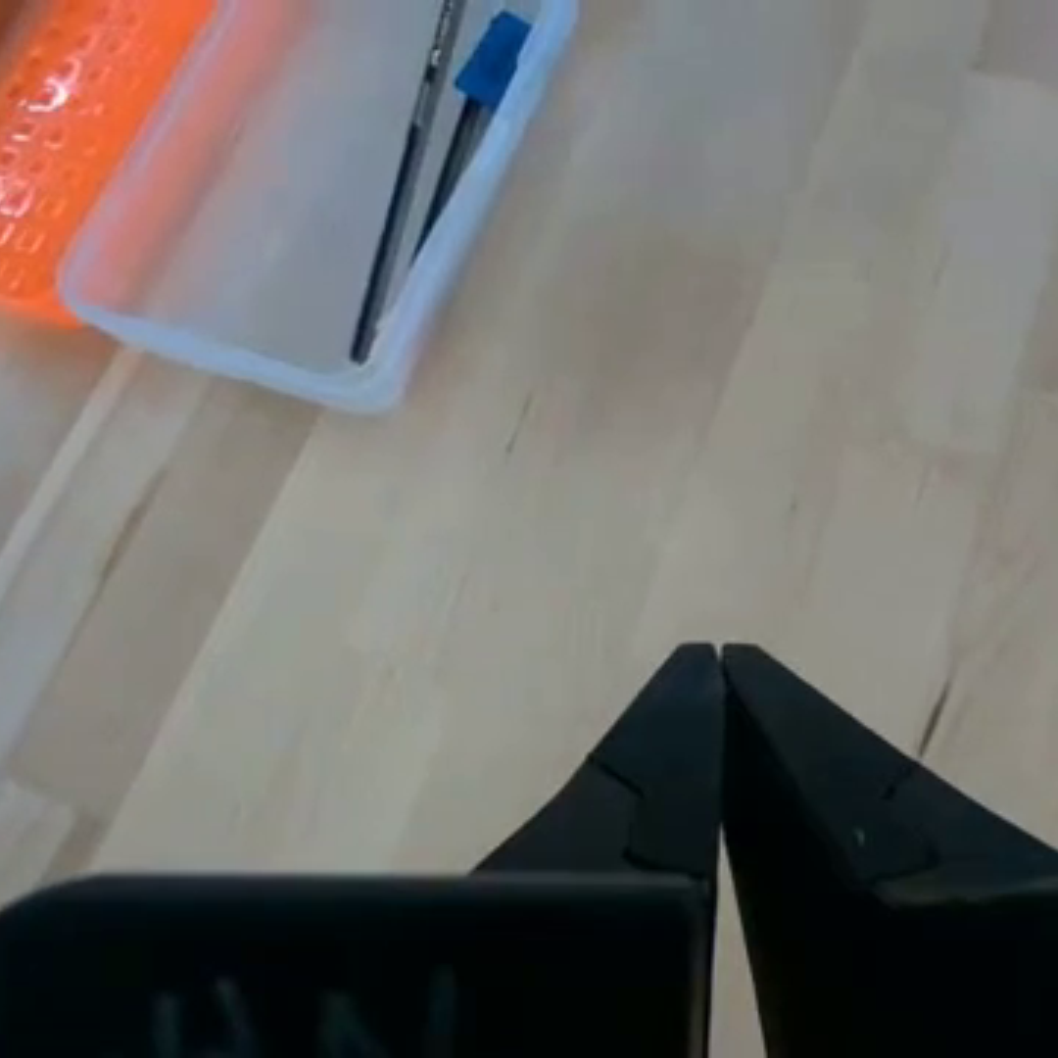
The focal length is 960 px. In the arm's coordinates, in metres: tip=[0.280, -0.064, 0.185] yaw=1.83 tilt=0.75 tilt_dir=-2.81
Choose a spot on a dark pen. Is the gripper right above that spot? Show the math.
Dark pen: at (404, 180)
Spot straight below the gripper: (706, 852)
Offset right in the image ≈ -0.113 m
Offset up in the image ≈ 0.258 m
Image right, in the arm's axes = (cos(yaw), sin(yaw)) = (cos(1.83), sin(1.83)) = (-0.256, 0.967)
Image up, in the arm's axes = (-sin(yaw), cos(yaw)) = (-0.967, -0.256)
Move = offset right × image right + offset up × image up = -0.113 × (-0.256, 0.967) + 0.258 × (-0.967, -0.256) = (-0.221, -0.175) m
New position = tip + move = (0.280, -0.064) + (-0.221, -0.175) = (0.059, -0.239) m
Length of the move = √((-0.221)² + (-0.175)²) = 0.282 m
Lined up (within 0.02 m)? 0.282 ≥ 0.02, so no
